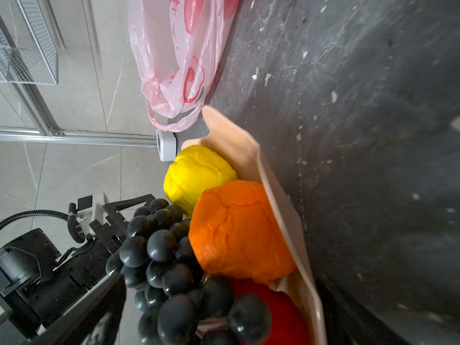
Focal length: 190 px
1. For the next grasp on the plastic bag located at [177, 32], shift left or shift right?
Left
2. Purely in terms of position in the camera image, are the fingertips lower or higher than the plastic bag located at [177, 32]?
Lower
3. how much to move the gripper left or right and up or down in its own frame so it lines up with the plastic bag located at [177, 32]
49 mm to the left, 124 mm up
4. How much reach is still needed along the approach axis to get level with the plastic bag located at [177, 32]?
Approx. 222 mm
